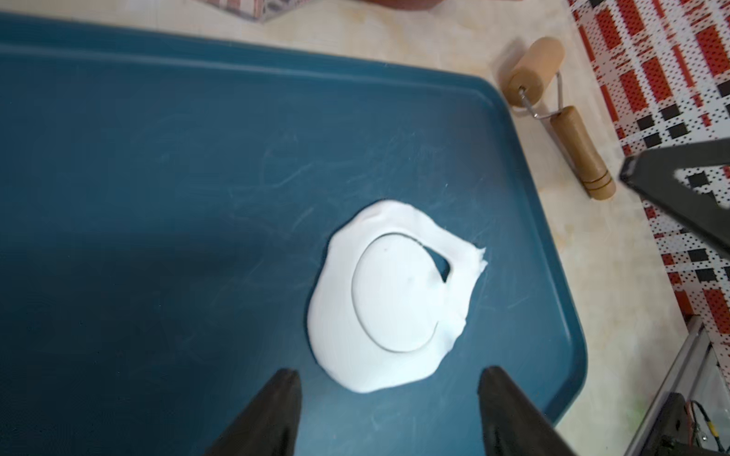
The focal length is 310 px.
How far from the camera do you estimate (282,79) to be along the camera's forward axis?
179 millimetres

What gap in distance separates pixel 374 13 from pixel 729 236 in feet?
0.819

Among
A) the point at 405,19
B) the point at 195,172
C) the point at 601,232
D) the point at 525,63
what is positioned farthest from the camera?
the point at 601,232

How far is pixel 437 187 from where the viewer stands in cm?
22.2

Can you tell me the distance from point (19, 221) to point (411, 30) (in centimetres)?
26.4

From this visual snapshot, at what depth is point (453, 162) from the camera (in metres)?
0.238

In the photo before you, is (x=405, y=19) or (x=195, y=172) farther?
(x=405, y=19)

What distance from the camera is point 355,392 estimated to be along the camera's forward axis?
0.160 metres

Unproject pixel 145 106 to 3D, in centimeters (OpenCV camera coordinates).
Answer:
(-9.6, -5.1, 14.3)

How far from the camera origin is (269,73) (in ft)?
0.577

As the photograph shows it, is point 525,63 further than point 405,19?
Yes

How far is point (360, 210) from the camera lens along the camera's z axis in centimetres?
18.5

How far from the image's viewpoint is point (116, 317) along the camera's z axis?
0.124m

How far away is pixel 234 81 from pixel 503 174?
0.221m

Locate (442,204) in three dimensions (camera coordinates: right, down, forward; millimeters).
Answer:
(56, -16, 220)

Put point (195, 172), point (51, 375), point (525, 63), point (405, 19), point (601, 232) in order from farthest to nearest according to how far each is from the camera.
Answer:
point (601, 232) → point (525, 63) → point (405, 19) → point (195, 172) → point (51, 375)

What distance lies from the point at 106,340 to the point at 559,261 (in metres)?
0.309

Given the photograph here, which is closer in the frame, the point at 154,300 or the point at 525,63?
the point at 154,300

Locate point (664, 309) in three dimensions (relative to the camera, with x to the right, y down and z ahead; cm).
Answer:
(40.2, 10.2, 39.6)

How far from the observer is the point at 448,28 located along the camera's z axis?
0.287m

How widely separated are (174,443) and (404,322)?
0.110 meters

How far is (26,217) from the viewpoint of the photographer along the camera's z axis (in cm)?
11.8

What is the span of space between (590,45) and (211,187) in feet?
2.263
